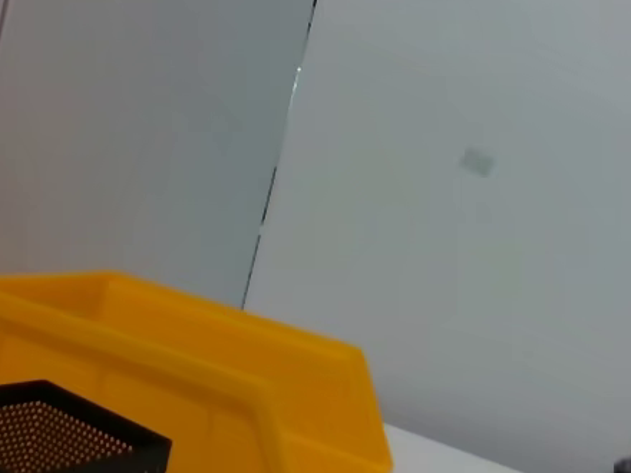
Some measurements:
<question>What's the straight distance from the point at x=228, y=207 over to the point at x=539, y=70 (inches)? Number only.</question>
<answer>13</answer>
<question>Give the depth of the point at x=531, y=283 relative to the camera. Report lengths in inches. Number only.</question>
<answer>34</answer>
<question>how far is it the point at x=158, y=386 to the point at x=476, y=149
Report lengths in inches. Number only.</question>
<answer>21</answer>
